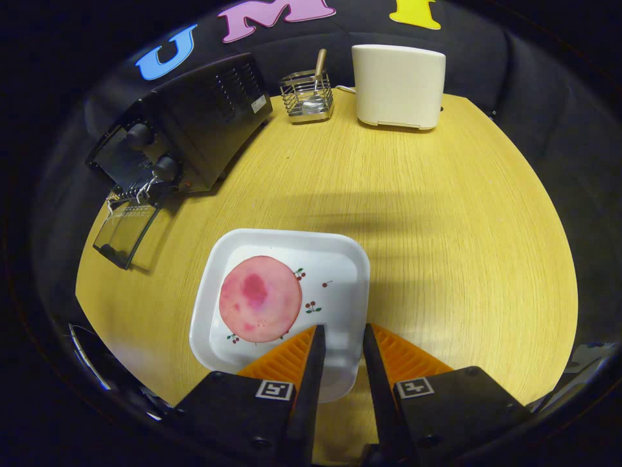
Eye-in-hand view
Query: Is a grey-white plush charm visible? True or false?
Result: false
